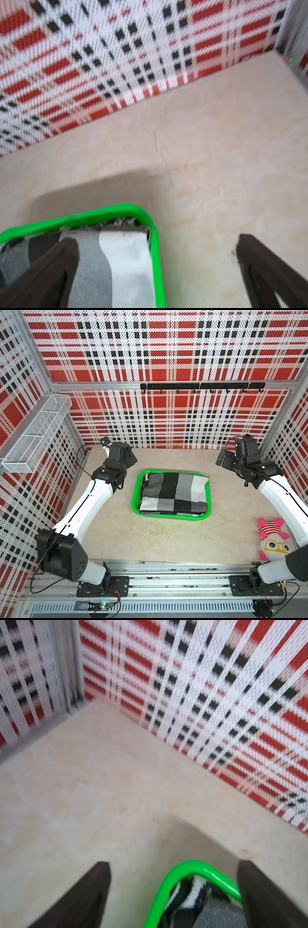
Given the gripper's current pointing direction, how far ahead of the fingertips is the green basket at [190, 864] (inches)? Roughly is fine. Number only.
5
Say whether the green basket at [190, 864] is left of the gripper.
no
